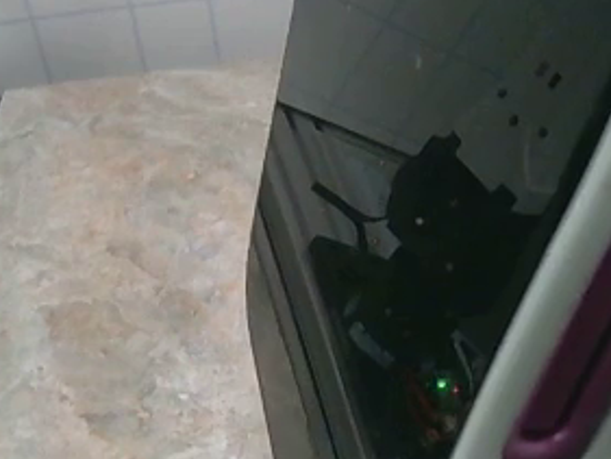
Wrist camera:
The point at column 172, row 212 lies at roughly 539 millimetres from the camera.
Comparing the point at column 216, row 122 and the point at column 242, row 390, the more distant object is the point at column 216, row 122.
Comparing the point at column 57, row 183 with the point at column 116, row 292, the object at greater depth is the point at column 57, row 183.
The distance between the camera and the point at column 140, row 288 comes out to 484 millimetres.
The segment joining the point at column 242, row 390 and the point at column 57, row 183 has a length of 234 millimetres.
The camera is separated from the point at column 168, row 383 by 424 millimetres.
